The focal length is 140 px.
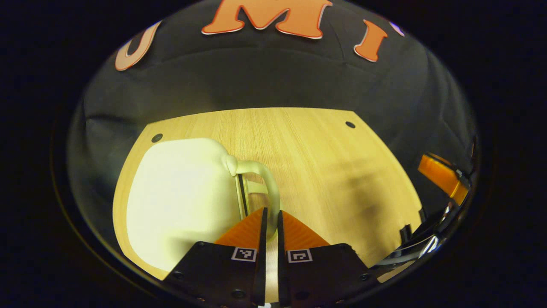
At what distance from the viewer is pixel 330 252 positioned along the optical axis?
0.061 meters

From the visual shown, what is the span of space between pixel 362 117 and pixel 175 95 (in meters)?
0.829

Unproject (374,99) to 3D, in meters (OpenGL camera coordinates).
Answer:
(0.463, 0.294, -0.446)

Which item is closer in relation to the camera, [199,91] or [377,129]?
[199,91]

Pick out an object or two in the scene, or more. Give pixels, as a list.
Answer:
- suitcase (180, 200)
- worktop (325, 171)

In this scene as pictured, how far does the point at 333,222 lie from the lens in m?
0.241

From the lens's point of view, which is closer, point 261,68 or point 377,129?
point 261,68

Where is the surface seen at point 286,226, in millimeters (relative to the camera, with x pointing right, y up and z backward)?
(13, -72, -109)

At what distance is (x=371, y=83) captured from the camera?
1.264 ft

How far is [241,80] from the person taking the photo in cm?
38.7

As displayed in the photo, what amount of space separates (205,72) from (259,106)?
0.263m

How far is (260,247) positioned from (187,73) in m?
0.503

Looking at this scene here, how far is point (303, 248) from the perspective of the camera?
0.073 meters

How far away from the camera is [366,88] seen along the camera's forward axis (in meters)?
0.419

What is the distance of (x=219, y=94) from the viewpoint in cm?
41.8

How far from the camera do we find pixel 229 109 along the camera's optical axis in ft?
1.603

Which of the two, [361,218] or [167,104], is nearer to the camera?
[361,218]
